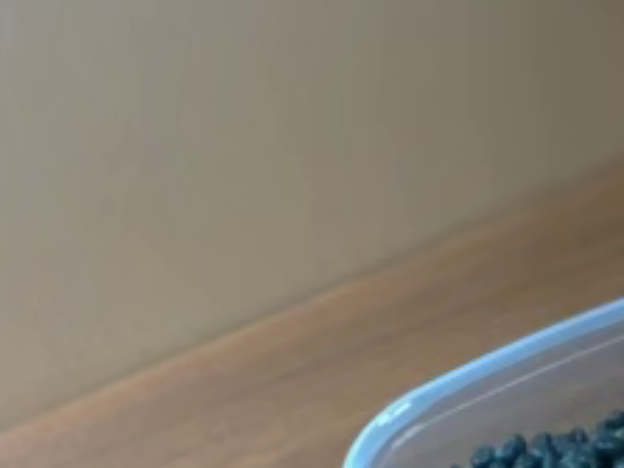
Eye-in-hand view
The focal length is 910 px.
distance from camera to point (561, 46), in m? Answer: 0.587 metres
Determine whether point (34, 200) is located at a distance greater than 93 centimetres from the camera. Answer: No
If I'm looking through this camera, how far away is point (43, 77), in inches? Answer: 22.9 inches
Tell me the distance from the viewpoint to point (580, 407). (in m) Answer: 0.330 metres
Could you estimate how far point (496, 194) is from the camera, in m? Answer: 0.622 metres
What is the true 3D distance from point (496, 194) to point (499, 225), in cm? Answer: 2.6 centimetres
